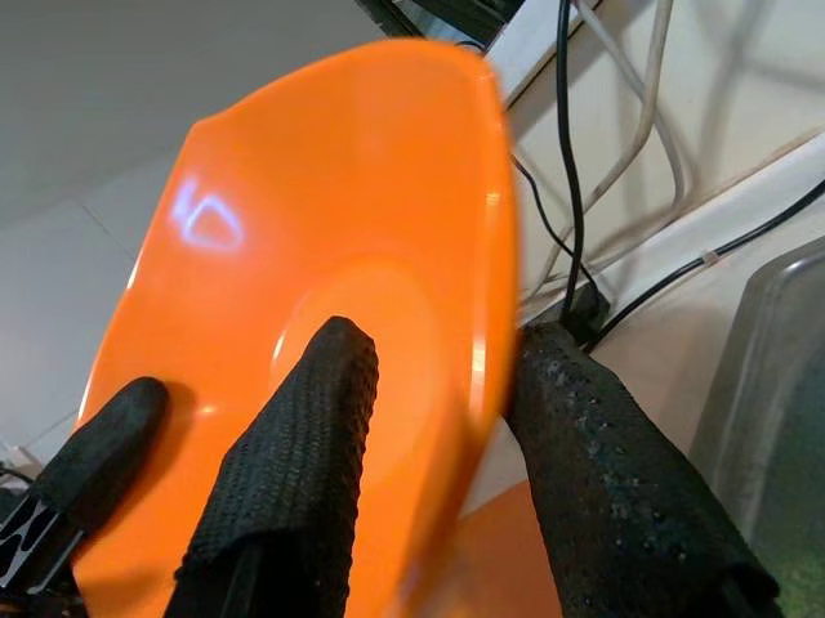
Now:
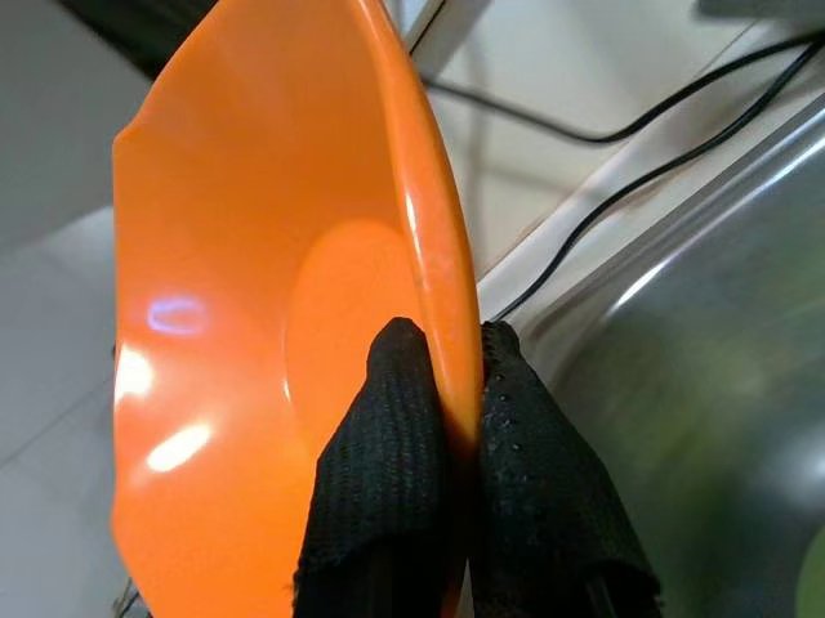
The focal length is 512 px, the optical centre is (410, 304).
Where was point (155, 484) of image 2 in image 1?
hidden
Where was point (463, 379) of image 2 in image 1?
moved
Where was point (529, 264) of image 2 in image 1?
[773, 193]
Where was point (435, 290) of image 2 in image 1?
moved
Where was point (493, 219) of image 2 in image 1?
[735, 134]
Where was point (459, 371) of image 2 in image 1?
moved
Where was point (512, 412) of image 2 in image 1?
on the gripper
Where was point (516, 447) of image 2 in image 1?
on the gripper
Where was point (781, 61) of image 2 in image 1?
out of view
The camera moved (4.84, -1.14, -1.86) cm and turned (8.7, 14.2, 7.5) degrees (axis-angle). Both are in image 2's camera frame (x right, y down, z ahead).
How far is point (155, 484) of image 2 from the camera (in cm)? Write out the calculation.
Same point in image 1: hidden, so can't triangulate
Depth ≈ 21.7 cm
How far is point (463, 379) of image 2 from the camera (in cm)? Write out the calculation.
Same point in image 1: it moved, so can't triangulate
Depth ≈ 7.0 cm
